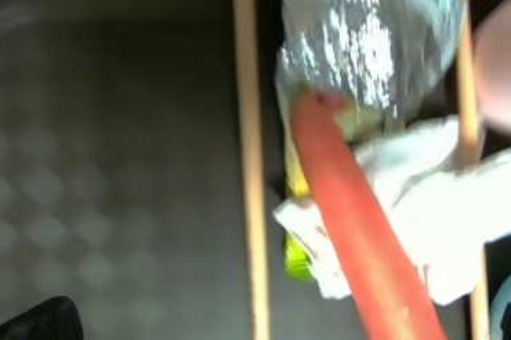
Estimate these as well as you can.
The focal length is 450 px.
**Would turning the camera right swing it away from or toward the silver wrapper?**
toward

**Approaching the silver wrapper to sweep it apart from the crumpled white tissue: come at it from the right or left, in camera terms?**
right

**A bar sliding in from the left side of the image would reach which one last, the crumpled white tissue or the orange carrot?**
the crumpled white tissue

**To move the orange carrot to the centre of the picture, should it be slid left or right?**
left

